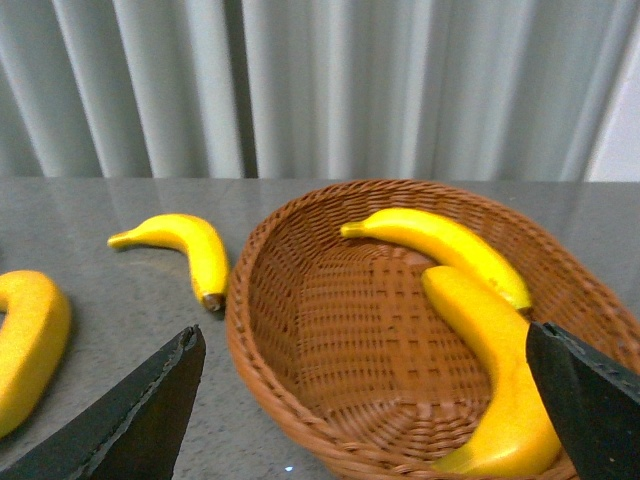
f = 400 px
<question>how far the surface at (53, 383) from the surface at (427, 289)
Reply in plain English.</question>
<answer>Roughly 29.3cm.</answer>
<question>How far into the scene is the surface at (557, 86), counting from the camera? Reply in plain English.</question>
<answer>The surface at (557, 86) sits about 58.5cm away.</answer>
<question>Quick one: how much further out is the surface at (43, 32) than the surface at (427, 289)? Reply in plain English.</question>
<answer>It's 24.1cm deeper.</answer>
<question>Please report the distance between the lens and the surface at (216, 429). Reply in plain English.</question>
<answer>25.0cm.</answer>
